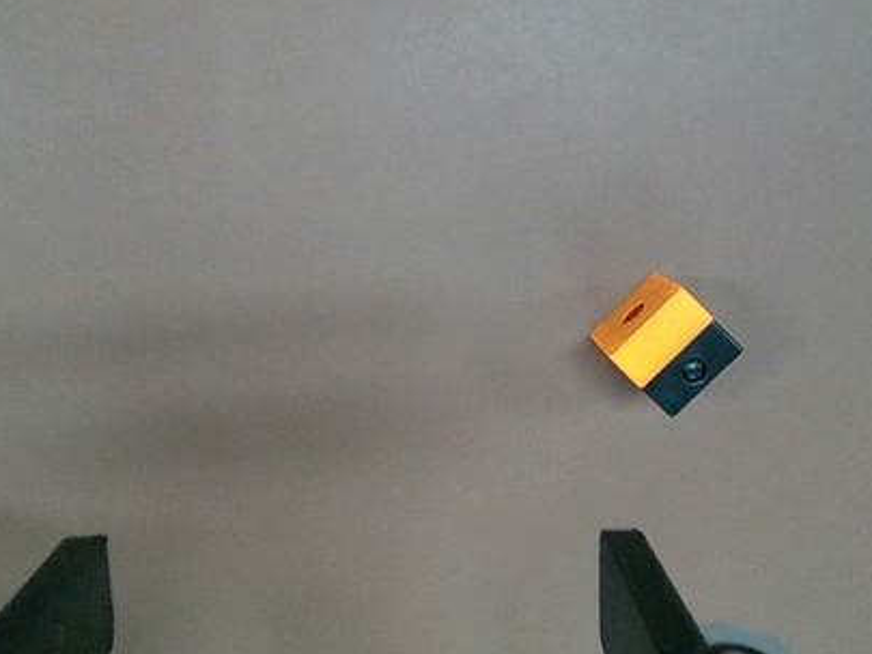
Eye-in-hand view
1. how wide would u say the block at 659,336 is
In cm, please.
8.8 cm
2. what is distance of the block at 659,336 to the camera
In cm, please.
58.5 cm
